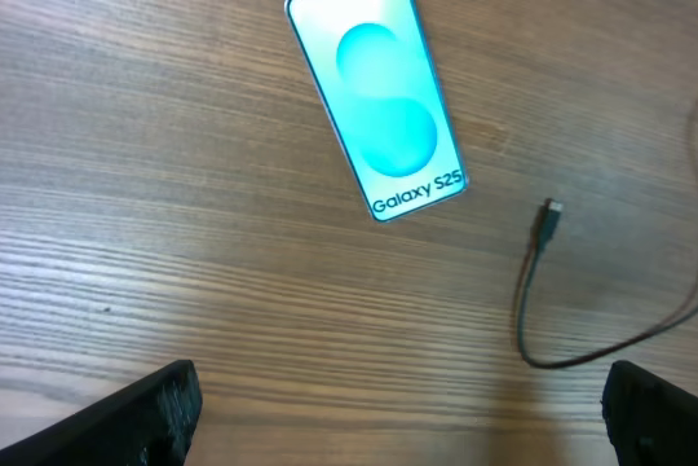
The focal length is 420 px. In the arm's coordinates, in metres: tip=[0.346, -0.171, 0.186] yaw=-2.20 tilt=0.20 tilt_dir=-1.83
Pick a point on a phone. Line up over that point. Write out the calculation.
Phone: pixel (361, 39)
Going straight down, the gripper lands at: (350, 175)
Error right in the image: about 0.010 m
Error up in the image: about 0.080 m
Image right, in the arm's axes = (cos(yaw), sin(yaw)) = (cos(-2.20), sin(-2.20)) = (-0.589, -0.808)
Image up, in the arm's axes = (-sin(yaw), cos(yaw)) = (0.808, -0.589)
Move = error right * image right + error up * image up = 0.010 * (-0.589, -0.808) + 0.080 * (0.808, -0.589) = (0.059, -0.055) m
New position = tip + move = (0.346, -0.171) + (0.059, -0.055) = (0.405, -0.226) m
Length of the move = sqrt(0.059^2 + (-0.055)^2) = 0.081 m
Lined up before the move (within 0.02 m)? 0.081 >= 0.02, so no
